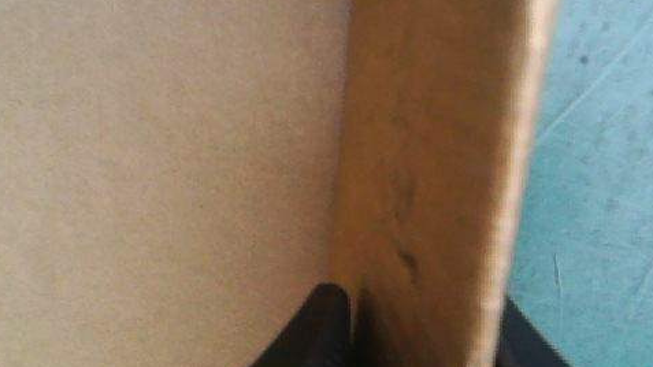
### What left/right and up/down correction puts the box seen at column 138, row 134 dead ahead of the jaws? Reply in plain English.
Go 6.7 centimeters to the left and 1.8 centimeters up.

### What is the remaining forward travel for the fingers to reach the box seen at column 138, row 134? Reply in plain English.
That'd be 5.9 centimeters.

